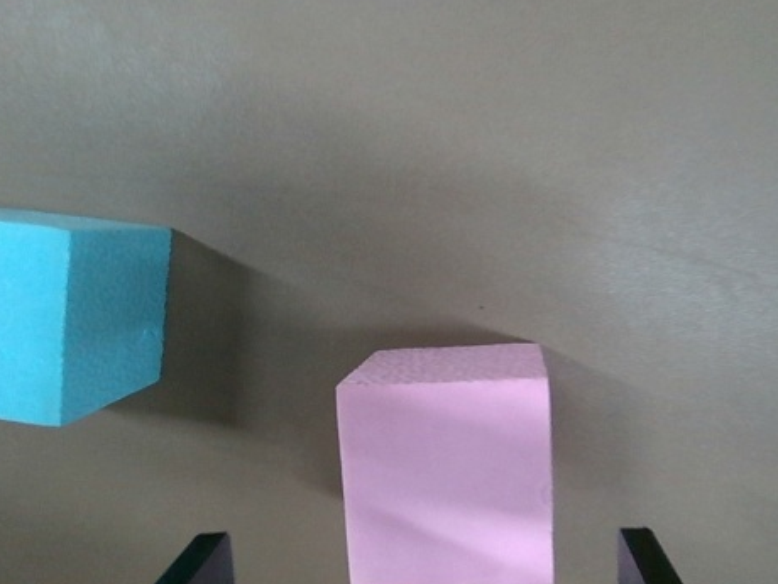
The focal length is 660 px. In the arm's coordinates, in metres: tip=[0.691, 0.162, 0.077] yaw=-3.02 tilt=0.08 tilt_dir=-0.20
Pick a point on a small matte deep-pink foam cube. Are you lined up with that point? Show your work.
Small matte deep-pink foam cube: pixel (442, 425)
Spot straight below the gripper: (435, 510)
Gap right in the picture ≈ 0.002 m
Gap up in the picture ≈ 0.024 m
Picture right, in the arm's axes = (cos(yaw), sin(yaw)) = (cos(-3.02), sin(-3.02)) = (-0.993, -0.121)
Picture up, in the arm's axes = (-sin(yaw), cos(yaw)) = (0.121, -0.993)
Move = gap right × picture right + gap up × picture up = 0.002 × (-0.993, -0.121) + 0.024 × (0.121, -0.993) = (0.001, -0.024) m
New position = tip + move = (0.691, 0.162) + (0.001, -0.024) = (0.692, 0.138) m
Length of the move = √(0.001² + (-0.024)²) = 0.024 m
Lined up (within 0.02 m)? 0.024 ≥ 0.02, so no
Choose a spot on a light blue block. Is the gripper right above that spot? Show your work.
Light blue block: pixel (44, 302)
Spot straight below the gripper: (435, 510)
Gap right in the picture ≈ -0.112 m
Gap up in the picture ≈ 0.059 m
Picture right, in the arm's axes = (cos(yaw), sin(yaw)) = (cos(-3.02), sin(-3.02)) = (-0.993, -0.121)
Picture up, in the arm's axes = (-sin(yaw), cos(yaw)) = (0.121, -0.993)
Move = gap right × picture right + gap up × picture up = -0.112 × (-0.993, -0.121) + 0.059 × (0.121, -0.993) = (0.118, -0.045) m
New position = tip + move = (0.691, 0.162) + (0.118, -0.045) = (0.809, 0.117) m
Length of the move = √(0.118² + (-0.045)²) = 0.126 m
Lined up (within 0.02 m)? 0.126 ≥ 0.02, so no
